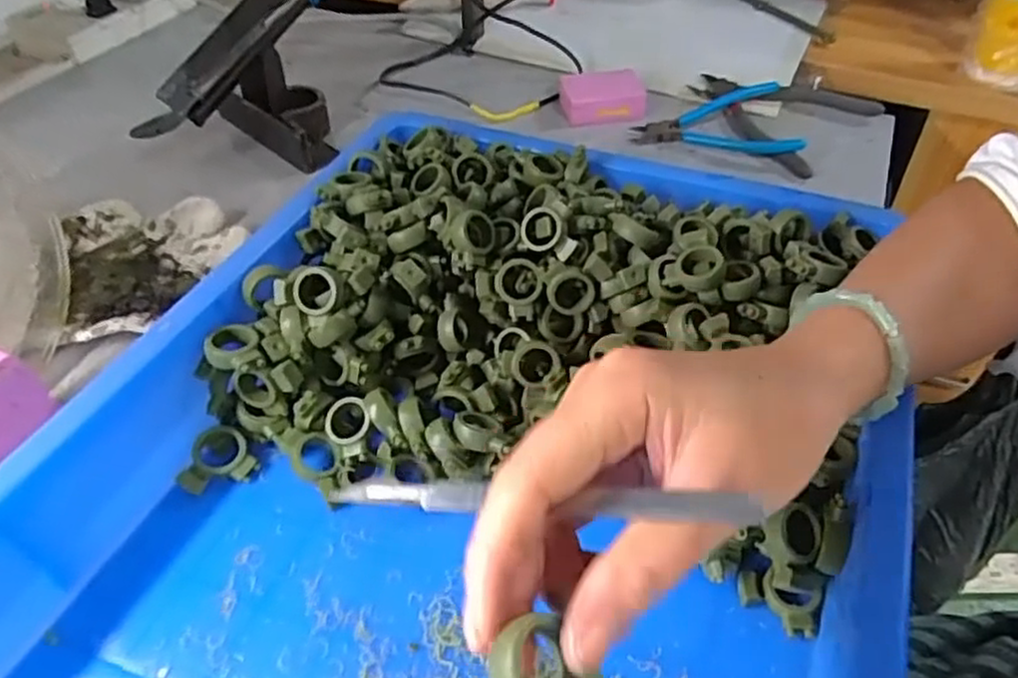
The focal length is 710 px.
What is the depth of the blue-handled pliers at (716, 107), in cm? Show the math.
Edges: (634, 139), (804, 140)
Actual size parallel to the image plane ≈ 15.8 cm
Size in pixels = √((804 - 634)² + (140 - 139)²) = 170 px
Depth = focal length · actual size / size in pixels = 710 · 15.8 / 170 = 66.0 cm
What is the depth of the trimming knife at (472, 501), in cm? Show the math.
Edges: (329, 495), (764, 509)
Actual size parallel to the image plane ≈ 13.4 cm
Size in pixels = √((764 - 329)² + (509 - 495)²) = 435 px
Depth = focal length · actual size / size in pixels = 710 · 13.4 / 435 = 21.9 cm
